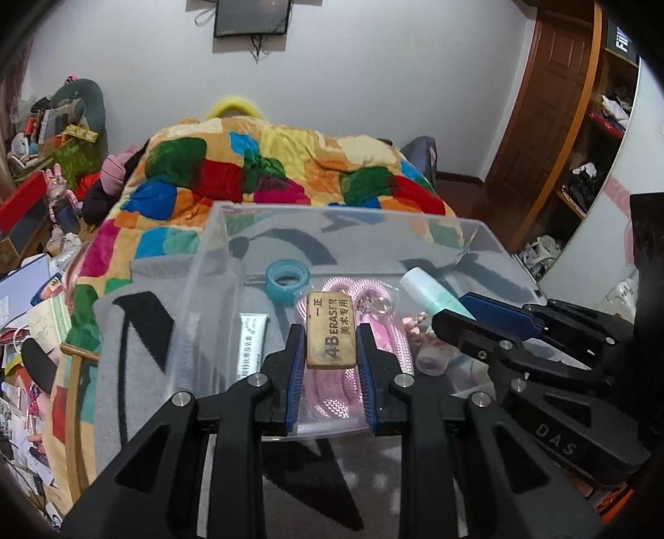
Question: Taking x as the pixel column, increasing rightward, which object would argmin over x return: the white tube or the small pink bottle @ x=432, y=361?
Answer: the white tube

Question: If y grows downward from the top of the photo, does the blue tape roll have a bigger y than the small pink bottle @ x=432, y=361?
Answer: no

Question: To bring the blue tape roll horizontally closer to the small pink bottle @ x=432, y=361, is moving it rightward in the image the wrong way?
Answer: no

